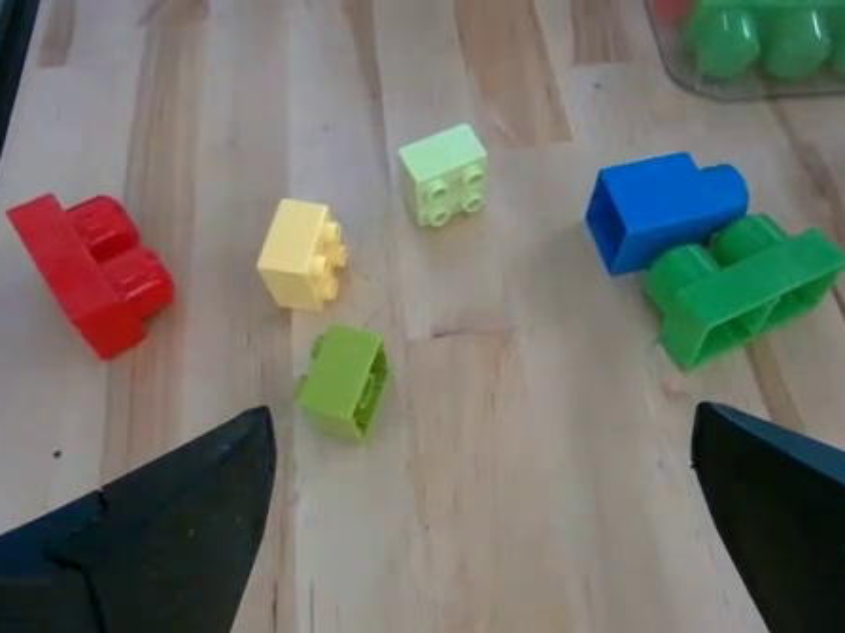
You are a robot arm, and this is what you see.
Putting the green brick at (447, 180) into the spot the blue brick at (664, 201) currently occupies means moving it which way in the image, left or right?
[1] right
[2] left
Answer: [1] right
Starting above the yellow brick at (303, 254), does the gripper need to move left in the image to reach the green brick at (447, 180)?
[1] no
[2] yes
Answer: [1] no
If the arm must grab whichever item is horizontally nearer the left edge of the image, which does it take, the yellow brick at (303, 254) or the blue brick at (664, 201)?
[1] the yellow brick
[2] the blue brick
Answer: [1] the yellow brick
